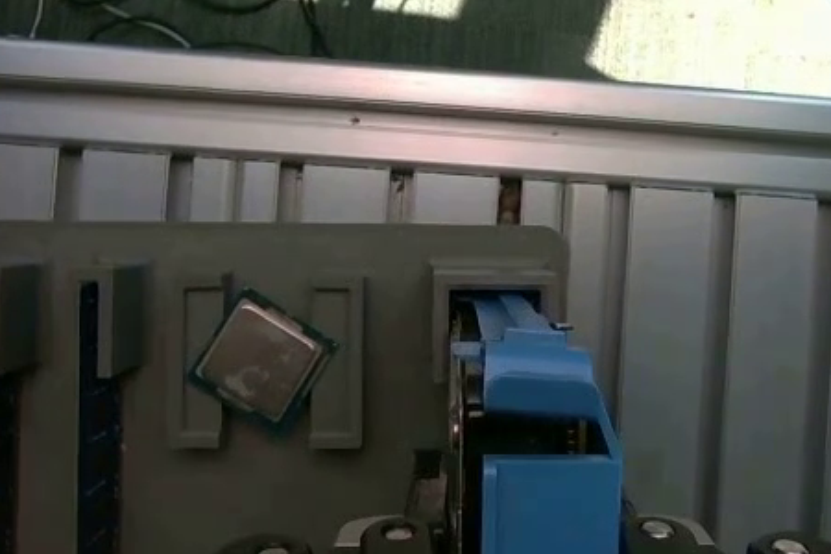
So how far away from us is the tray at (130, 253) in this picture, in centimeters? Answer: 24.9 centimeters.
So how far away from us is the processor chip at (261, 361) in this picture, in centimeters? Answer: 24.3 centimeters.
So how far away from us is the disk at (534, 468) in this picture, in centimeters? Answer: 10.7 centimeters.
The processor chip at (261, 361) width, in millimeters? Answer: 37 millimeters.
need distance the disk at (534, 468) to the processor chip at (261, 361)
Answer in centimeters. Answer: 15.8 centimeters.
